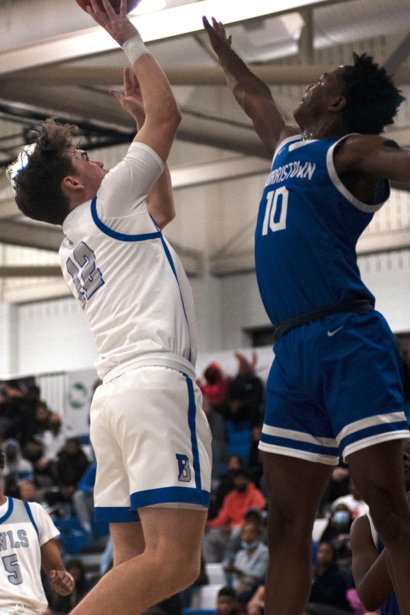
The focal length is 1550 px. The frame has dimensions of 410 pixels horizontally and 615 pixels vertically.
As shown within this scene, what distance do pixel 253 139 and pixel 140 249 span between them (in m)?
12.2

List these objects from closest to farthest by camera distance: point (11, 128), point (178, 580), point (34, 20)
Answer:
point (178, 580)
point (34, 20)
point (11, 128)

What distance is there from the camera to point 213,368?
24.3 metres

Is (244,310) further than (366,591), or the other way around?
(244,310)

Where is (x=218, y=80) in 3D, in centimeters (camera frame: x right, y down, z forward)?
(12, -214, 1458)

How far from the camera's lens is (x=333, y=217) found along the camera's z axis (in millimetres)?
5833

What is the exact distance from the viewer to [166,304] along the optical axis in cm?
576

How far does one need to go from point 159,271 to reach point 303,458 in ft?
2.91

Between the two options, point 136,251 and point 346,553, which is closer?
point 136,251

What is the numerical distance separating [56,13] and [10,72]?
34.6 inches

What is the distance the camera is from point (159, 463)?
5385mm

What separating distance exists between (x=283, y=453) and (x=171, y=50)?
40.7 feet

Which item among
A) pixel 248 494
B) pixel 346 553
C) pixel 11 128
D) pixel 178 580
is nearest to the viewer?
pixel 178 580

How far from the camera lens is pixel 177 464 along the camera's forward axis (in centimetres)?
540

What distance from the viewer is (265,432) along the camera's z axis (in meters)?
5.87

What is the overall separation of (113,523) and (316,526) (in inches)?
568

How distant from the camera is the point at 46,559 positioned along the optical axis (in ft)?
31.7

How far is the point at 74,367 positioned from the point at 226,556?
15492mm

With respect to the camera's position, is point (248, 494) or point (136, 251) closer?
point (136, 251)

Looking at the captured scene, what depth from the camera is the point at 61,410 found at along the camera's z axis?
28.0 metres

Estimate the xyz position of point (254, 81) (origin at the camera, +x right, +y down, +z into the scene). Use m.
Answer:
(0.23, -1.05, 7.18)

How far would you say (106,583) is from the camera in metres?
5.15

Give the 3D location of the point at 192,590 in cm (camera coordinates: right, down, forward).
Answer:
(-15, 353, 1934)
